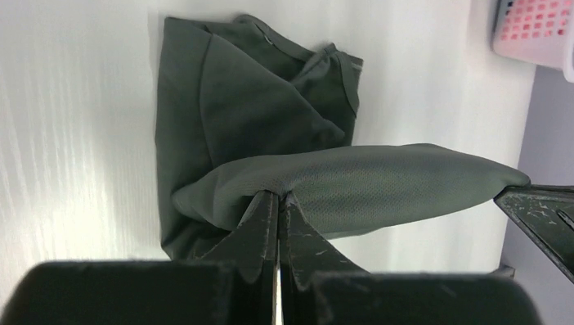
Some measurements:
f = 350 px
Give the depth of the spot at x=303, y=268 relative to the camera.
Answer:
7.3 centimeters
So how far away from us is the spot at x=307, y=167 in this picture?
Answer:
15.7 centimeters
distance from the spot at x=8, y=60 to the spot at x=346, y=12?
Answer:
27.1 centimeters
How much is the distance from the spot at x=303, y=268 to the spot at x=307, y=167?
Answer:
8.6 centimeters
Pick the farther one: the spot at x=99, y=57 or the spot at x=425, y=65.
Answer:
the spot at x=425, y=65
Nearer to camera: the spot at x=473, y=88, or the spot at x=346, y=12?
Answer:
the spot at x=346, y=12
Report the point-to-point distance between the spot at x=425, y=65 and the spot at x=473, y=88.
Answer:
12.4 centimeters
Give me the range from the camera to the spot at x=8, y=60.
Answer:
19.6 centimeters
